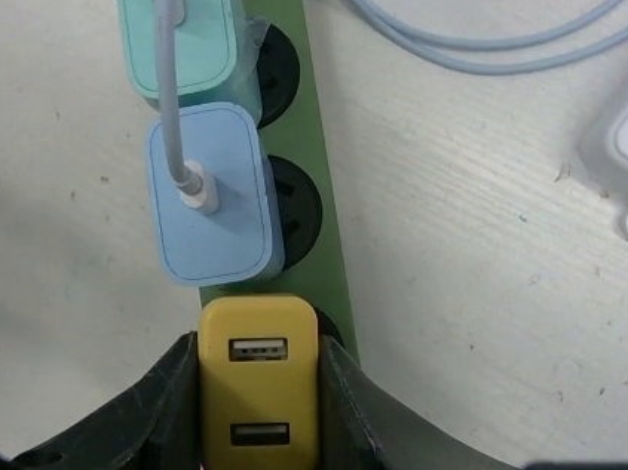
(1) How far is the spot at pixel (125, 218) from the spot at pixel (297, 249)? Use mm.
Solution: 90
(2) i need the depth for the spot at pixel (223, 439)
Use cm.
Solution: 11.8
